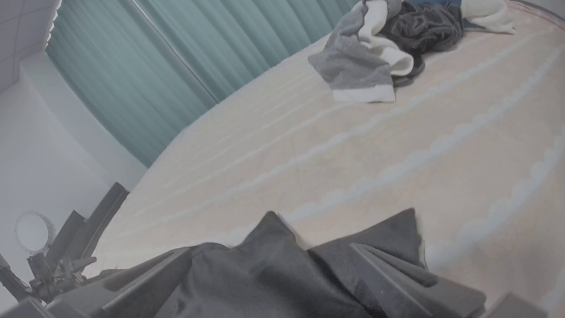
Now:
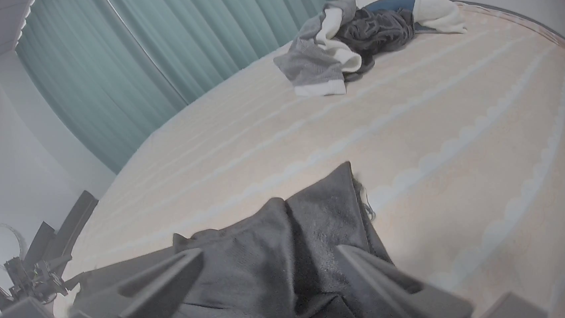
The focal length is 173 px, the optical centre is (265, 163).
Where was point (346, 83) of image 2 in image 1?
[396, 89]
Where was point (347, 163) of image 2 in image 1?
[411, 211]
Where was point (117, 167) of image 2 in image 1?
[148, 163]
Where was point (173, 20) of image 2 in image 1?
[201, 18]
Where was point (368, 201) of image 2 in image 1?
[426, 260]
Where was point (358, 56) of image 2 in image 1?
[410, 57]
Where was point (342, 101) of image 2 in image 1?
[392, 112]
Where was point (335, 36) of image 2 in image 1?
[381, 33]
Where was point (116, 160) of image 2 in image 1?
[147, 155]
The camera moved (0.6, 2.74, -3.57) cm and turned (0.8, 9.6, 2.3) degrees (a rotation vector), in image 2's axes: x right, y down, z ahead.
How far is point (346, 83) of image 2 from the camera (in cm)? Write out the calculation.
Same point in image 1: (396, 89)
Lens distortion: too large to triangulate
Depth by eye ≈ 26.6 cm
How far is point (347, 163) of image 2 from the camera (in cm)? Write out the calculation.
Same point in image 1: (411, 211)
Lens distortion: too large to triangulate
Depth by eye ≈ 13.6 cm
